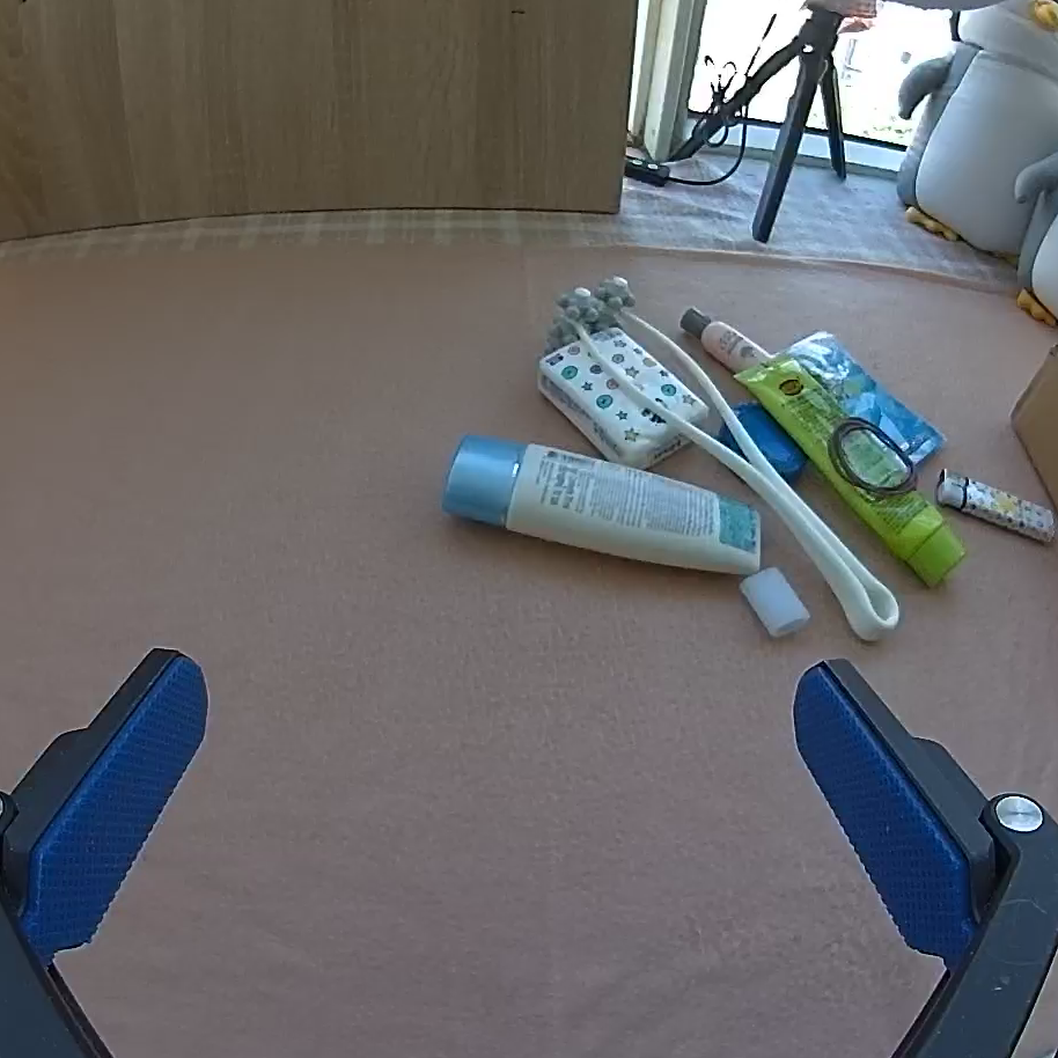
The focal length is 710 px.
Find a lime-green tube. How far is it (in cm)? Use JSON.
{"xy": [912, 527], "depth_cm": 30.5}
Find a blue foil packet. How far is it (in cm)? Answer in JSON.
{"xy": [822, 354], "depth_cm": 41.0}
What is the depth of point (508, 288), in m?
0.450
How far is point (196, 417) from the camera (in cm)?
36.6
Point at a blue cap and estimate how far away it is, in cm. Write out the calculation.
Location: (482, 475)
Edges: (470, 518), (493, 438)
Span in pixels = √((493 - 470)² + (518 - 438)²) = 83 px
Physical span ≈ 3.7 cm
Distance = focal length · physical span / span in pixels = 710 · 3.7 / 83 = 31.7 cm
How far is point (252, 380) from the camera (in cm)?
38.7
